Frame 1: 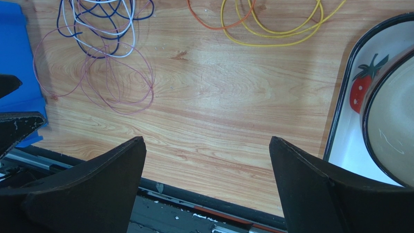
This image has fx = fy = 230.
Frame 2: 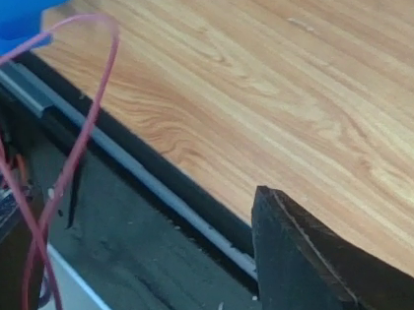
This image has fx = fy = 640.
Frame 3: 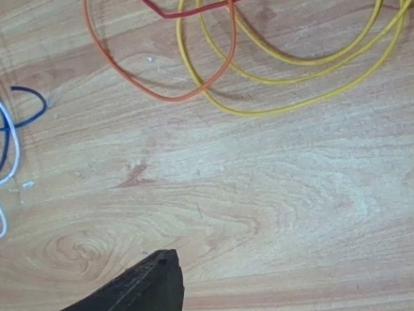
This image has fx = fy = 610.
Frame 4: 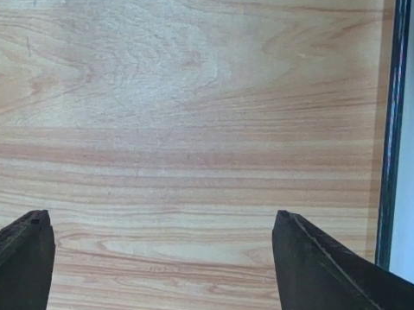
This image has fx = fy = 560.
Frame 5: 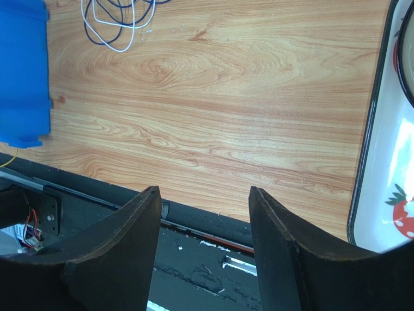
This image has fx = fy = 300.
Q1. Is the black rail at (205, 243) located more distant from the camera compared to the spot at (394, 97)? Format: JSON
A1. {"estimate": true}

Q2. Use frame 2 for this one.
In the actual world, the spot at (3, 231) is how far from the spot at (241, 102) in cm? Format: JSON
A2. {"estimate_cm": 22.2}

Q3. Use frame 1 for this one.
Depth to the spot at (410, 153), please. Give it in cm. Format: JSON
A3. {"estimate_cm": 19.9}

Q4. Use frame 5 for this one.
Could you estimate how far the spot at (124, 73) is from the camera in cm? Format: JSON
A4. {"estimate_cm": 40.2}

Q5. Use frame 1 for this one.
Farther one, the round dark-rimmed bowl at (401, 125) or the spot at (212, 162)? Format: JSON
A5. {"estimate": "spot at (212, 162)"}

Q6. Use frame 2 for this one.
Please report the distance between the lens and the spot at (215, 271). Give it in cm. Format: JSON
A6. {"estimate_cm": 38.0}

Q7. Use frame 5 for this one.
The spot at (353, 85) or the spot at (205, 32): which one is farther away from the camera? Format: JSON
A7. {"estimate": "spot at (205, 32)"}

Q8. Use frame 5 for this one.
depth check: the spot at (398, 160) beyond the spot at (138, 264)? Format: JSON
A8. {"estimate": true}

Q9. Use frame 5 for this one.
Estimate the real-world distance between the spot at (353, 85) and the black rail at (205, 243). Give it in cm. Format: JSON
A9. {"estimate_cm": 24.1}

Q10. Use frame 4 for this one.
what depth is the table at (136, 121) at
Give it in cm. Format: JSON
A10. {"estimate_cm": 25.4}

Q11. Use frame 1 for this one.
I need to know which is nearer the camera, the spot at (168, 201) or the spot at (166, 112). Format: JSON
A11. {"estimate": "spot at (166, 112)"}

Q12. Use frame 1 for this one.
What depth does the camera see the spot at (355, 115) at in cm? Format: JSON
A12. {"estimate_cm": 23.1}

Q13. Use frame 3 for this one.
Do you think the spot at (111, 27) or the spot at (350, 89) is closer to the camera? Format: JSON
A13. {"estimate": "spot at (350, 89)"}

